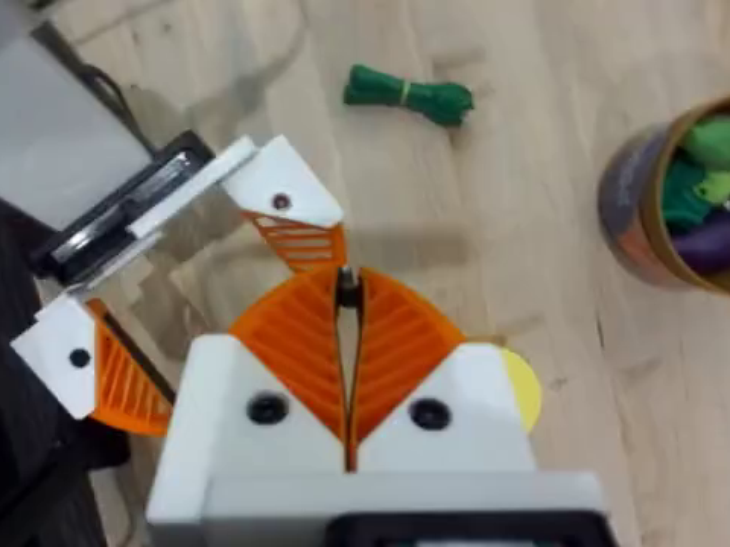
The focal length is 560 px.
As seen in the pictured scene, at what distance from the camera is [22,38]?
18.1 cm

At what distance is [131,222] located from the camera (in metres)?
0.261

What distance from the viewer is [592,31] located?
1.534ft

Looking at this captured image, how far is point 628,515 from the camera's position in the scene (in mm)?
502

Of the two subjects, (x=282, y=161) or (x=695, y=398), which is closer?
(x=282, y=161)

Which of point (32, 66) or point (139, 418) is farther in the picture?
point (139, 418)

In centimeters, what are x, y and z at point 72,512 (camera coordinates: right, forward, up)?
(-55.9, 103.4, -45.8)

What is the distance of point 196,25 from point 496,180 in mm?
275

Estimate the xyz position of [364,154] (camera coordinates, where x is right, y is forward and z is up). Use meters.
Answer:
(-0.001, 0.458, 0.099)

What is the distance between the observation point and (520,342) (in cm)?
48.2

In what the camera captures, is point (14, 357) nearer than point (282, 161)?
No

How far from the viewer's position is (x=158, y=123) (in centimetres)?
44.1

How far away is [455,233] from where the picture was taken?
47.0cm

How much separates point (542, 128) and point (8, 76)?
396 mm

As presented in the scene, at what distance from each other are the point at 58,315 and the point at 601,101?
1.431ft

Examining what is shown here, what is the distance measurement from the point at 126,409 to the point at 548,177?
36.8 centimetres

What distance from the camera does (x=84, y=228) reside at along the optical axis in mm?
254

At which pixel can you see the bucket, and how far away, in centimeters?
(714, 189), 43.2 centimeters
